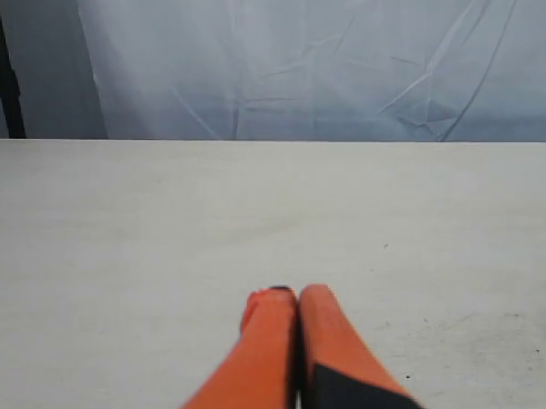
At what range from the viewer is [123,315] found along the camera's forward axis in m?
0.423

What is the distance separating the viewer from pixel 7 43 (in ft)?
2.354

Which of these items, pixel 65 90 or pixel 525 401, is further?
pixel 65 90

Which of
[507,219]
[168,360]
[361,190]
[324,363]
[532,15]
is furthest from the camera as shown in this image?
[532,15]

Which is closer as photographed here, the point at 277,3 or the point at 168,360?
the point at 168,360

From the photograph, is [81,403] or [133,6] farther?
[133,6]

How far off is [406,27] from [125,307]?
18.48 inches

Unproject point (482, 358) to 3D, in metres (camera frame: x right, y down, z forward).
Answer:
(0.141, 0.104, 0.373)

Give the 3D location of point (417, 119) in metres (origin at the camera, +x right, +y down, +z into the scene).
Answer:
(0.194, -0.114, 0.724)

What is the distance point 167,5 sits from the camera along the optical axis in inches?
26.62

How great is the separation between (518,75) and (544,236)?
10.95 inches

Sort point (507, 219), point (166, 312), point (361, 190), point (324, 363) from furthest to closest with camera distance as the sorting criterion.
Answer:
point (361, 190), point (507, 219), point (166, 312), point (324, 363)

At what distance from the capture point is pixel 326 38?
678 mm

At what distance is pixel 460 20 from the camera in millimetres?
655

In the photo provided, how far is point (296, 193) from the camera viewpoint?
0.577 meters

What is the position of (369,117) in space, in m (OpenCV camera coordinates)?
(0.130, -0.117, 0.727)

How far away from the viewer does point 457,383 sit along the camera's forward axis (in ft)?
1.163

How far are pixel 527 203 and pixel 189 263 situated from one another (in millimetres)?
338

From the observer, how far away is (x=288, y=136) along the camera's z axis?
2.464 feet

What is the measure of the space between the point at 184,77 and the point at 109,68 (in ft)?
0.325

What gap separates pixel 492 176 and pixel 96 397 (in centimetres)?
45.4

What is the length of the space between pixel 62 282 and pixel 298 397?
1.298 ft

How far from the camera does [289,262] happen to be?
0.472 metres
